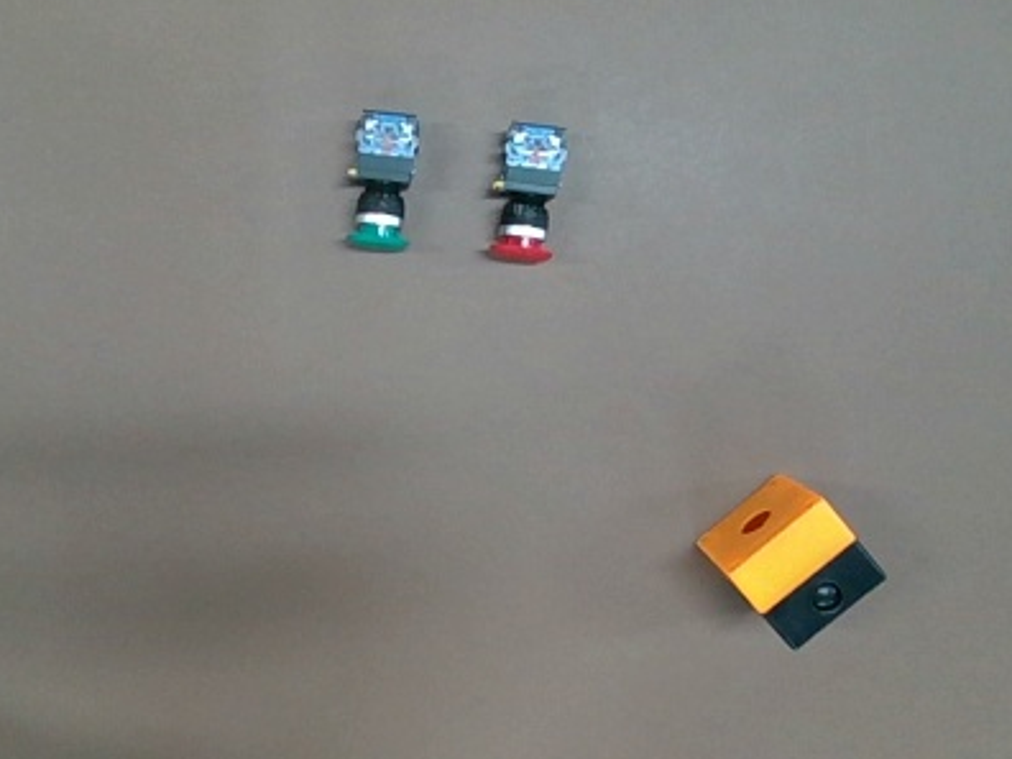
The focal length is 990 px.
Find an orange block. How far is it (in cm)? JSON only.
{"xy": [785, 532], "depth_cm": 57.6}
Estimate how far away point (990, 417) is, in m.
0.637
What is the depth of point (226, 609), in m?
0.663
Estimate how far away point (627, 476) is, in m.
0.646
